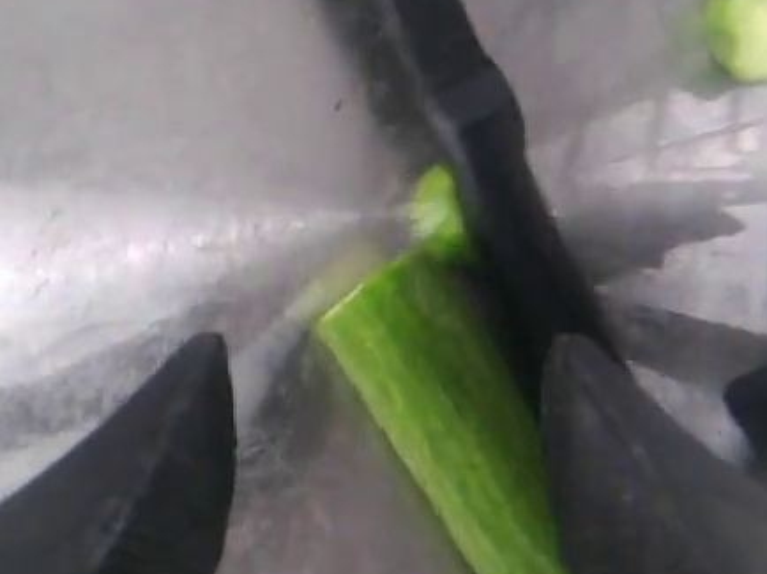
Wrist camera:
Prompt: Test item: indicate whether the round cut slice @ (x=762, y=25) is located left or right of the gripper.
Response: right

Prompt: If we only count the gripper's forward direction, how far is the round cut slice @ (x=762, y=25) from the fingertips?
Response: ~4.3 in

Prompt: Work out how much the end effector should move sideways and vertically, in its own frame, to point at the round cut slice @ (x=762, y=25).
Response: right: 3.6 in / up: 1.2 in

